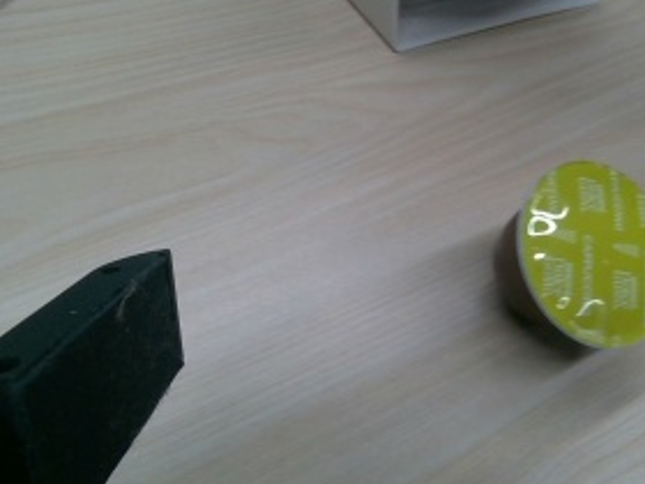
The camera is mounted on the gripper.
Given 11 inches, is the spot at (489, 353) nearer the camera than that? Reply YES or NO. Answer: YES
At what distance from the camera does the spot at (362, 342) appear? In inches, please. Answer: 6.1 inches
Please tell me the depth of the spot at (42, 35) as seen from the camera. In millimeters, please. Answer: 246 millimeters
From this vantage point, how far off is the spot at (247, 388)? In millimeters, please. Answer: 148 millimeters
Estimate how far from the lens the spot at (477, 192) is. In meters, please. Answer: 0.190 meters
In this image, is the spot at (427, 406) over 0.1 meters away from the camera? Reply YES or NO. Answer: YES
